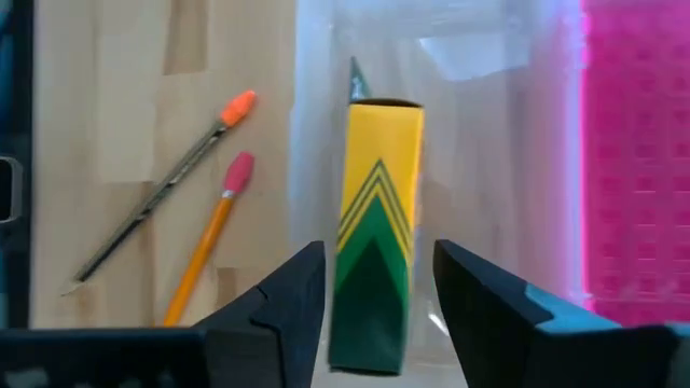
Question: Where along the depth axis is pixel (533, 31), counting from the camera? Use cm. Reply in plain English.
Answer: Roughly 19.5 cm.

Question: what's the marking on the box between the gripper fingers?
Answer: Green chevrons pointing up

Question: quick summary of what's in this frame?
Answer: A gripper is over a clear plastic bin holding a yellow and green box, with two pencils with eraser caps on a wooden surface to the left and a bright pink basket or tray to the right.

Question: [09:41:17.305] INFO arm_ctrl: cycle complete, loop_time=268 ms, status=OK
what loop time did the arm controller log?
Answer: 268 ms

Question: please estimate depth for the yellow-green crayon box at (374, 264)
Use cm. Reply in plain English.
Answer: Maybe 10.5 cm.

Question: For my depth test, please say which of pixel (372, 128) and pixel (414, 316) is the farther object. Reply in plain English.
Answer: It's pixel (414, 316).

